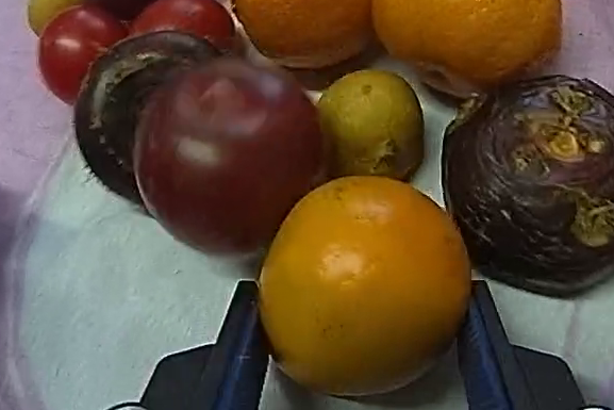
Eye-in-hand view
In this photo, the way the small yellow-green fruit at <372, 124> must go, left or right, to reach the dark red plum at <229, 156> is left.
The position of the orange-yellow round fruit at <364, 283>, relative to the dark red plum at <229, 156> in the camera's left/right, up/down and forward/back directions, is 0.024m right, 0.019m down and 0.017m back.
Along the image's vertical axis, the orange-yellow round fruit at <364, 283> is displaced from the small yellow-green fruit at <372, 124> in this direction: down.
